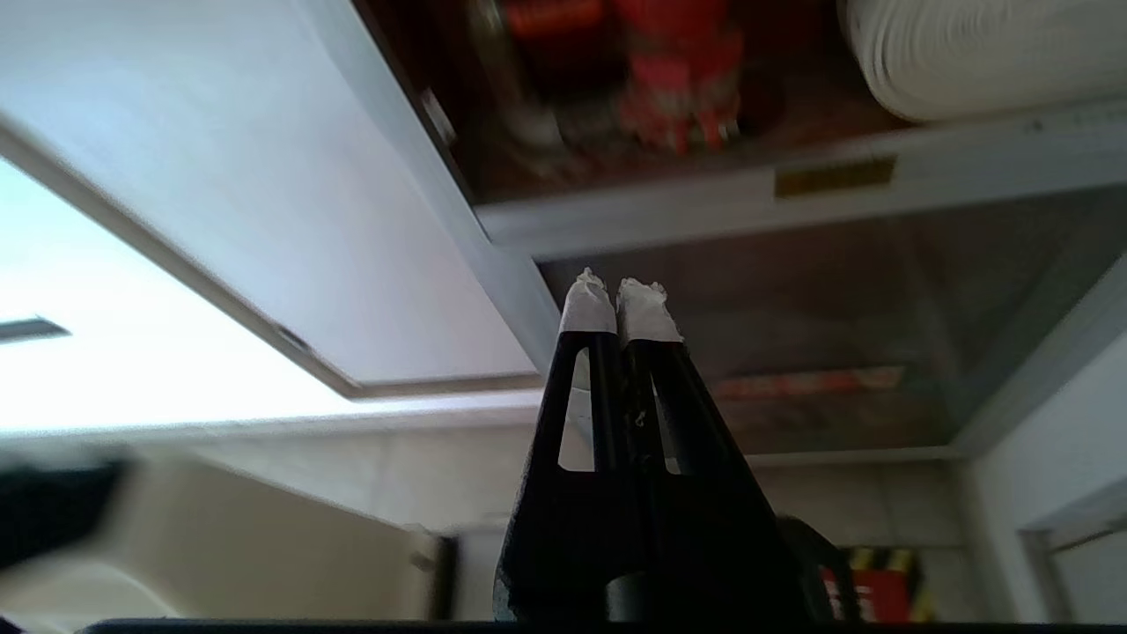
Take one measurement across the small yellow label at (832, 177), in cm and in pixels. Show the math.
Actual span: about 9.4 cm
Edges: (775, 185), (893, 170)
Apparent span = sqrt((893 - 775)^2 + (185 - 170)^2) = 119 px
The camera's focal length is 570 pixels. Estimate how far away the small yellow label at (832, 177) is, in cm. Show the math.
Distance = focal length * actual span / apparent span = 570 * 9.4 / 119 = 45.0 cm
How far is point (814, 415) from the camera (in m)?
0.906
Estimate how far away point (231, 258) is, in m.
0.998
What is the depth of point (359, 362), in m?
1.320
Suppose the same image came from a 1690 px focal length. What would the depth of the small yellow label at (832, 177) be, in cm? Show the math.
Distance = focal length * actual span / apparent span = 1690 * 9.4 / 119 = 133.5 cm
